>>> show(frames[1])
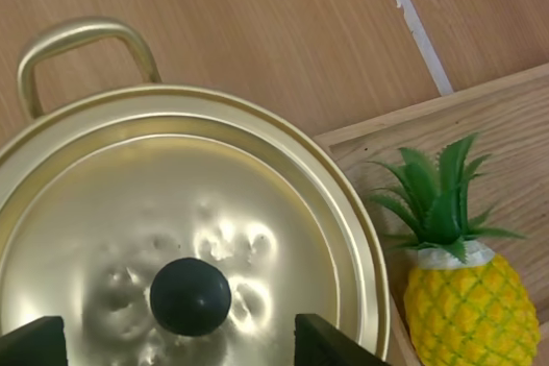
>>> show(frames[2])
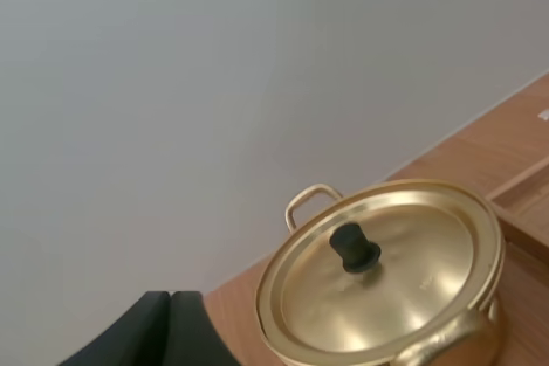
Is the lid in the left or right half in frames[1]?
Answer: left
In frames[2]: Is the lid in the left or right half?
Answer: right
